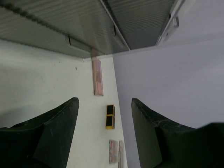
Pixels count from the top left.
front-most of pixel [123, 82], the drawer fronts seen at [80, 45]: the drawer fronts seen at [80, 45]
camera depth of the pink palette seen at [98, 77]: 37.8 cm
range to pixel [102, 109]: 40.2 cm
